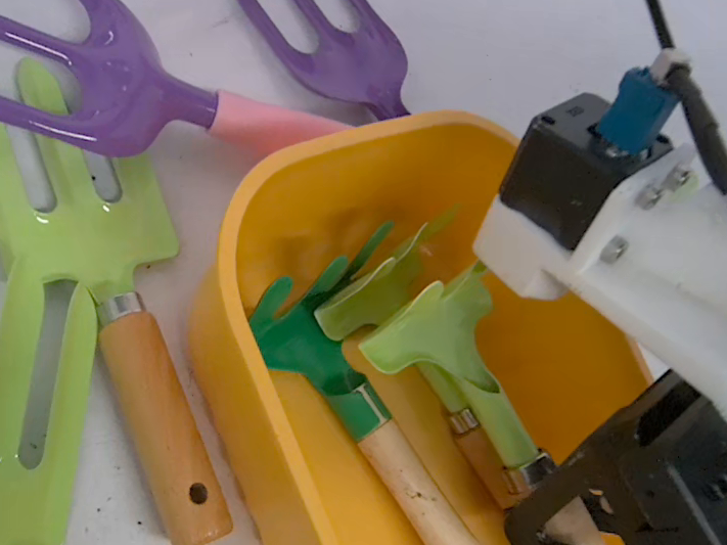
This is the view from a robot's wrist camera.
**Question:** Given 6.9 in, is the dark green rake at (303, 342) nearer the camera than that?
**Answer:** no

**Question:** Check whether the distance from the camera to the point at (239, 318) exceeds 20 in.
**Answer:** no

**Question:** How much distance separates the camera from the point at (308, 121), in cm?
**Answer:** 30.6 cm

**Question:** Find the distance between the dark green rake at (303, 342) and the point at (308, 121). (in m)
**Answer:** 0.090 m

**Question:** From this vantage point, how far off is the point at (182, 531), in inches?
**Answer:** 8.4 in

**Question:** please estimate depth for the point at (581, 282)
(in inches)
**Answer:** 8.2 in

